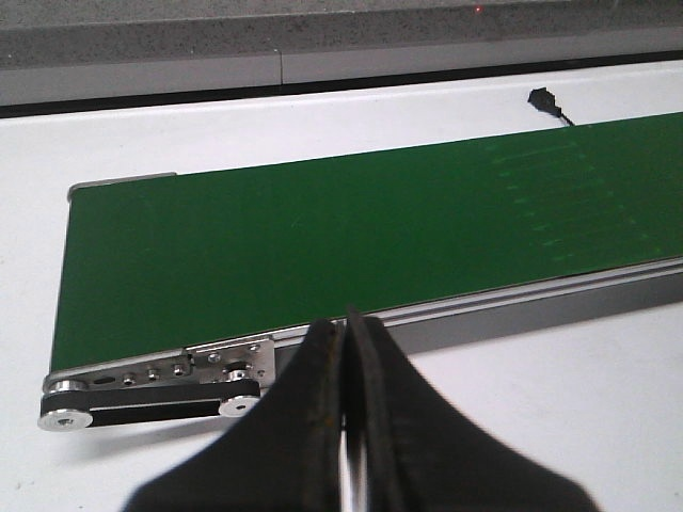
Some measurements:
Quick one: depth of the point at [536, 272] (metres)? 0.361 m
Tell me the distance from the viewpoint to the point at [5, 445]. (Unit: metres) 0.340 m
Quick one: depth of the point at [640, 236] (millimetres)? 385 mm
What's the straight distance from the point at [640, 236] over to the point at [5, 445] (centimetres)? 45.8 cm
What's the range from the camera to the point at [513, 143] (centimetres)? 44.8 cm
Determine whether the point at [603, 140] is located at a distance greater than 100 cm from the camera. no
